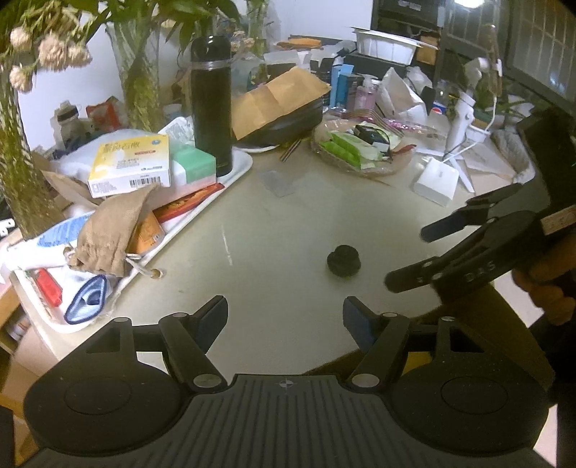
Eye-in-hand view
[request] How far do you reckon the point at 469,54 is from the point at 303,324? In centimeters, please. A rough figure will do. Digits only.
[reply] 225
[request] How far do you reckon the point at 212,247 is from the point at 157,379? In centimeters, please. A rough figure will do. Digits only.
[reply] 29
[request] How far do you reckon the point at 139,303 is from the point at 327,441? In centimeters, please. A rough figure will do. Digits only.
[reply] 29
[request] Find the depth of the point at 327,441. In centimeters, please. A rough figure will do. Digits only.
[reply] 4
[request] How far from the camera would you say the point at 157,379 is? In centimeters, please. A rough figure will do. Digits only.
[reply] 6
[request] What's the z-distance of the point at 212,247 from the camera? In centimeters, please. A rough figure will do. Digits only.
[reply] 33
